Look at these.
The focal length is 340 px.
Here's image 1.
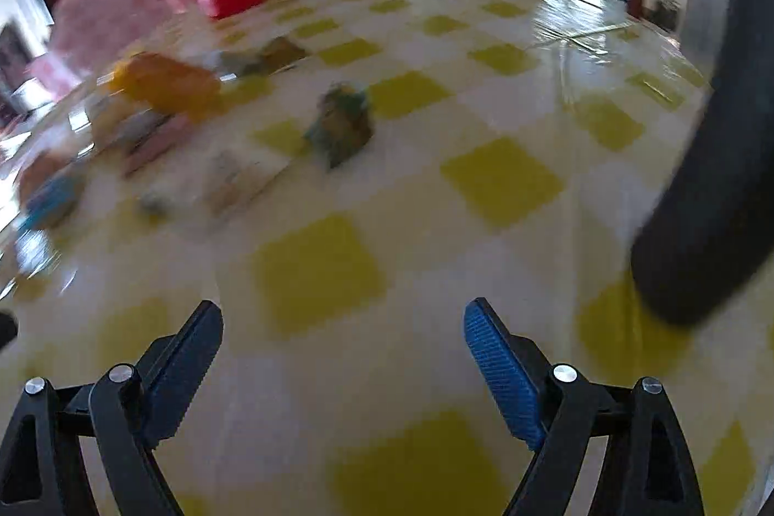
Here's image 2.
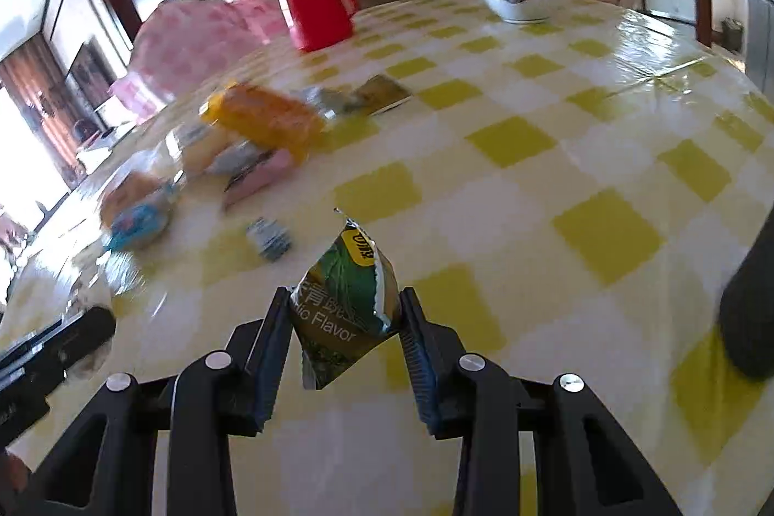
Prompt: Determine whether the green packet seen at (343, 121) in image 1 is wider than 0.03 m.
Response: Yes.

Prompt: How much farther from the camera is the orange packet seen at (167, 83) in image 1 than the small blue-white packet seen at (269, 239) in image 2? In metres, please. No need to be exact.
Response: 0.04 m.

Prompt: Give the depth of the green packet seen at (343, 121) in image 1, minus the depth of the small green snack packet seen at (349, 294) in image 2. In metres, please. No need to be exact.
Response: 0.09 m.

